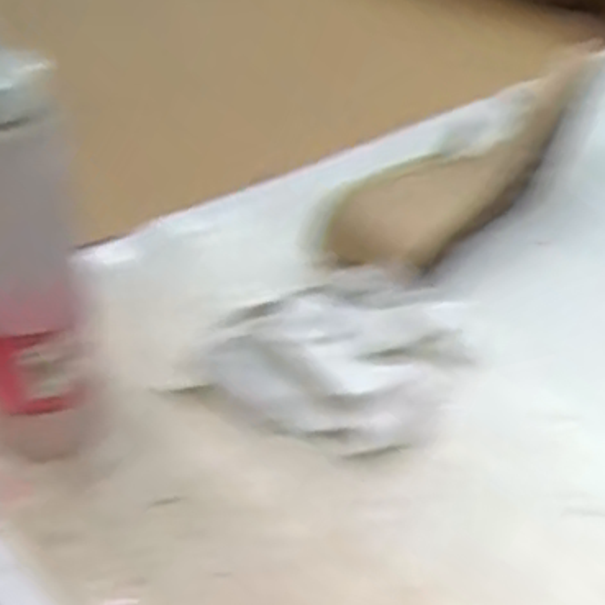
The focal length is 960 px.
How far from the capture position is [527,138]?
63.4 cm

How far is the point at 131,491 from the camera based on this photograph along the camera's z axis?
459mm

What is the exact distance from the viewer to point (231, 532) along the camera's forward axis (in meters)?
0.441

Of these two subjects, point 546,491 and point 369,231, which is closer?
point 546,491

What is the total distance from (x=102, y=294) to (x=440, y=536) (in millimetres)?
246

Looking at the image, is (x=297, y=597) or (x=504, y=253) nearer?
(x=297, y=597)

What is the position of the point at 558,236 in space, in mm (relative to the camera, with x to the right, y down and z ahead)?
(168, -43, 636)

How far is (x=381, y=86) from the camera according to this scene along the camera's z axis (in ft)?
3.561

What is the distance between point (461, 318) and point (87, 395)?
8.55 inches

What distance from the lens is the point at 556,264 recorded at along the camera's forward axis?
0.611 metres

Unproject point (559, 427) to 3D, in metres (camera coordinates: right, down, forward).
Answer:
(0.136, 0.066, 0.506)

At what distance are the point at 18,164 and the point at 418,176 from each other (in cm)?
27.5

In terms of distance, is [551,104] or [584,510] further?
[551,104]

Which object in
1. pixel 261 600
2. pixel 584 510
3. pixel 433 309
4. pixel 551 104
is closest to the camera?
pixel 261 600

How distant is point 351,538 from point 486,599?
0.216 feet

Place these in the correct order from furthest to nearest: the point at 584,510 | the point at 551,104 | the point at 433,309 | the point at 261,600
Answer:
the point at 551,104 > the point at 433,309 > the point at 584,510 > the point at 261,600

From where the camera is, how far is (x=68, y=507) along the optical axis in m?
0.452

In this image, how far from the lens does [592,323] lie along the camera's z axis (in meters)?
0.575

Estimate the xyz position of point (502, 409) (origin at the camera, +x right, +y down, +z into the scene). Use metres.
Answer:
(0.106, 0.057, 0.507)

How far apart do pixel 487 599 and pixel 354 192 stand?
0.256 m

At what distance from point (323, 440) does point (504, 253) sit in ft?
0.667

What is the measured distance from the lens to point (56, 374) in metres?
0.449

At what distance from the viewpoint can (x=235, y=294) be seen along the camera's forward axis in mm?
640
